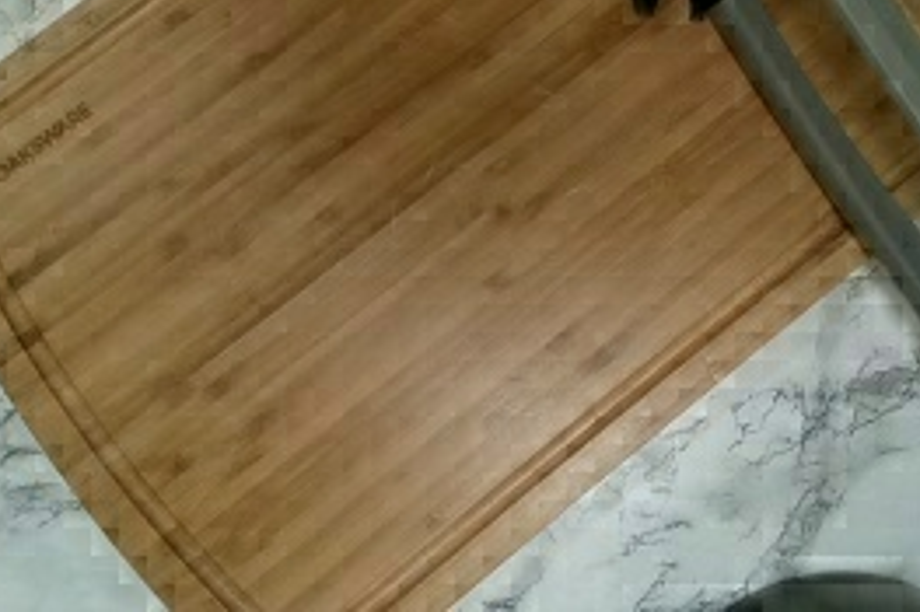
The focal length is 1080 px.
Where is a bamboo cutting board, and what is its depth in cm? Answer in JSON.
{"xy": [428, 264], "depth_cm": 44.8}
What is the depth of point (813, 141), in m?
0.437
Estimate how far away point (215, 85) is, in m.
0.461
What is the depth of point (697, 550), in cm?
44.5
